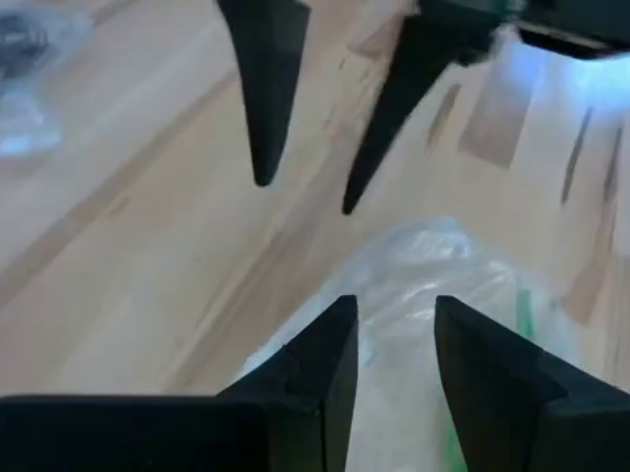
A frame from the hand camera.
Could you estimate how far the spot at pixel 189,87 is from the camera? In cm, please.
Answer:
32.1 cm
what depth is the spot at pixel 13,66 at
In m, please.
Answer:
0.293 m
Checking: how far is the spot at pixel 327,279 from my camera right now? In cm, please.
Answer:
25.1 cm
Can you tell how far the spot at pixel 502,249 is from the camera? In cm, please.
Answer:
27.8 cm
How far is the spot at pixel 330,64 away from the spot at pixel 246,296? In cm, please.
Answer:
22.0 cm
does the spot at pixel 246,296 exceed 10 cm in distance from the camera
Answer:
yes
